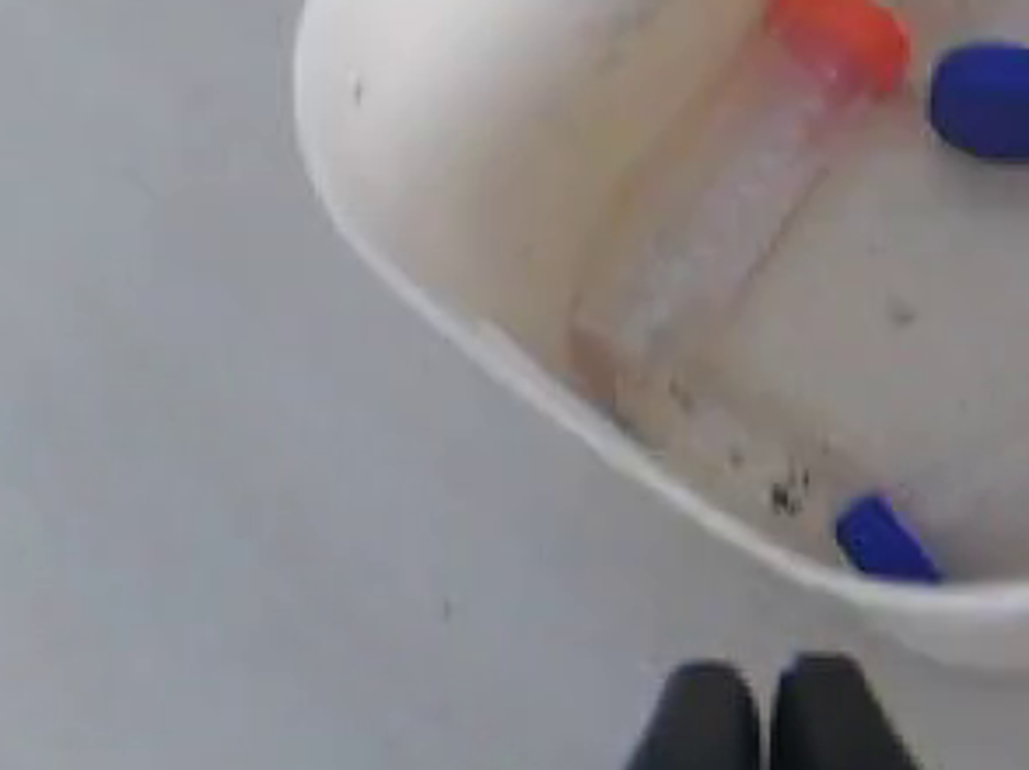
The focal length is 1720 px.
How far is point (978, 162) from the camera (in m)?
0.406
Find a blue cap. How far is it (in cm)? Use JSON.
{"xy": [1002, 99], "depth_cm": 39.0}
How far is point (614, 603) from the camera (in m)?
0.392
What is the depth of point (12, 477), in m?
0.430
